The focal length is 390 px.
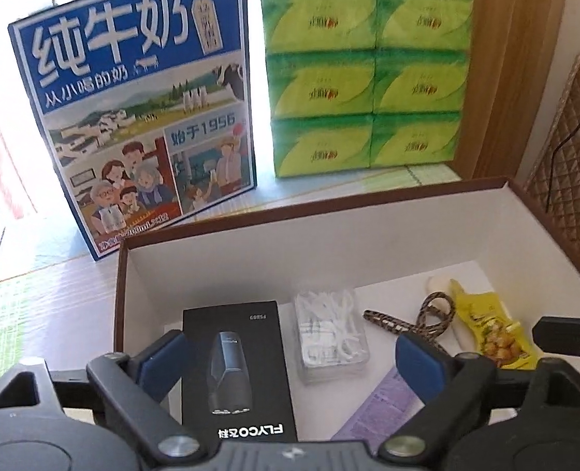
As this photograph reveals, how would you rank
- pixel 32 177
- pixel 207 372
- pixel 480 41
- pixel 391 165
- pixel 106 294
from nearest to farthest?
1. pixel 207 372
2. pixel 106 294
3. pixel 391 165
4. pixel 480 41
5. pixel 32 177

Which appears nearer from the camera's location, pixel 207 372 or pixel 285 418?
pixel 285 418

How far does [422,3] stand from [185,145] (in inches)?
12.84

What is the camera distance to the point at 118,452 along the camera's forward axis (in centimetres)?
5.5

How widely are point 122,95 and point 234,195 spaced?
0.663 ft

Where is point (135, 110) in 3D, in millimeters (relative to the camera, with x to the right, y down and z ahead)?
(-150, -122, 341)

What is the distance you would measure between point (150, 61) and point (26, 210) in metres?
1.261

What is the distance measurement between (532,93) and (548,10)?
212 mm

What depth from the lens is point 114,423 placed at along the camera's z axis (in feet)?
0.234

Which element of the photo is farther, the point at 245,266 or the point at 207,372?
the point at 245,266

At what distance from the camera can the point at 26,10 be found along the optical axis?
946 millimetres

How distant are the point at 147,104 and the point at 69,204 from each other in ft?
0.429

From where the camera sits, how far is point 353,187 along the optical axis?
0.503 m

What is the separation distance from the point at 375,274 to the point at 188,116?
0.821ft

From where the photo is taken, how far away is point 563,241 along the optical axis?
0.268m

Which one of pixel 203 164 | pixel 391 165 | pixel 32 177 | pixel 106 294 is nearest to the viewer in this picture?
pixel 106 294

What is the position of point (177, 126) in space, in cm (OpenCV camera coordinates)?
(-11.7, -11.4, 38.1)

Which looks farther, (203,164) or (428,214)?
(203,164)

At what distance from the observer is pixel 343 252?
336 mm

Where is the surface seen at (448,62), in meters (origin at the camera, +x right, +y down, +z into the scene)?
(0.203, -0.224, 0.432)

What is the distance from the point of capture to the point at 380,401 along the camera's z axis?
0.278 meters

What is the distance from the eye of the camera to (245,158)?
1.521ft

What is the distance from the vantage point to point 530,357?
11.89 inches
